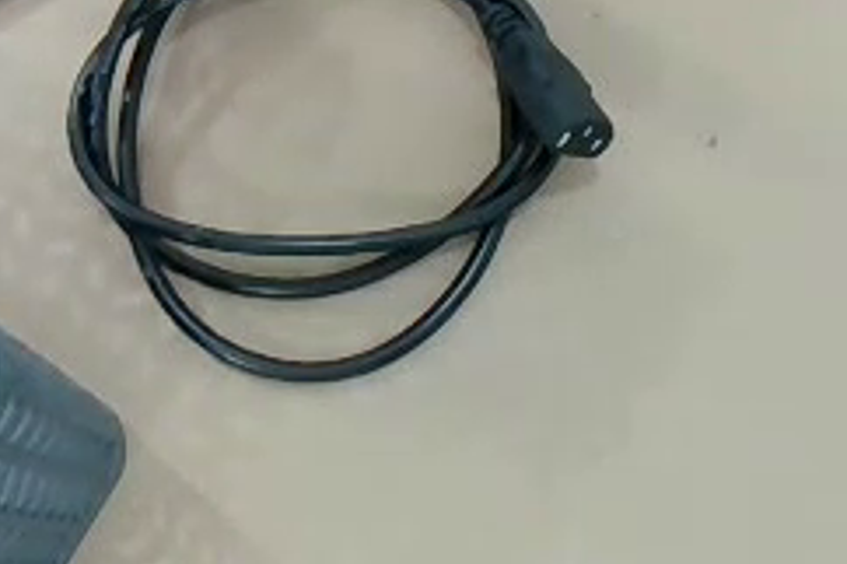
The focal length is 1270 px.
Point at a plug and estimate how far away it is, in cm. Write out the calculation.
Position in the image: (547, 89)
Edge pixels: (501, 32), (597, 152)
Apparent size = √((597 − 501)² + (152 − 32)²) = 154 px
Real size ≈ 4.8 cm
Distance = focal length × real size / apparent size = 1270 × 4.8 / 154 = 39.6 cm
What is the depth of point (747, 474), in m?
0.391
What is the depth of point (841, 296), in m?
0.396
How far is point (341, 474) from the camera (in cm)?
40.1
